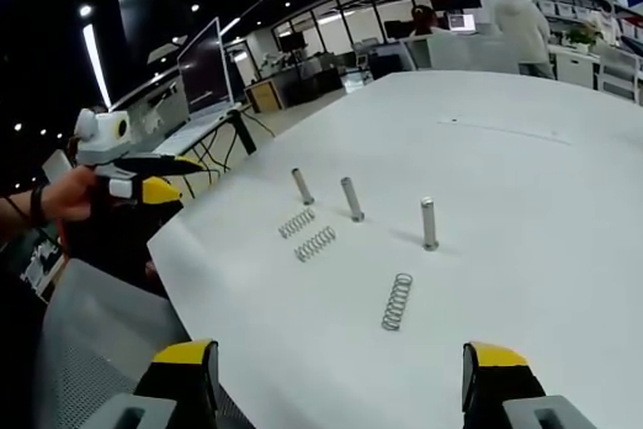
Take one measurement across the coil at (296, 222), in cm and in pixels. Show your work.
Physical size ≈ 5.6 cm
Opposite edges: (280, 234), (313, 212)
Size in the image = √((313 − 280)² + (234 − 212)²) = 40 px
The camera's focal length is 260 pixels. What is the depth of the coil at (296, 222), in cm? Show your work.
Distance from the camera = focal length × physical size / size in the image = 260 × 5.6 / 40 = 36.4 cm
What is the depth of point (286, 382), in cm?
19.7
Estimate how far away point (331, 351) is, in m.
0.209
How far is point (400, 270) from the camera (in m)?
0.251
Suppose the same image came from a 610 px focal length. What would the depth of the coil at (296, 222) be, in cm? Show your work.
Distance from the camera = focal length × physical size / size in the image = 610 × 5.6 / 40 = 85.4 cm
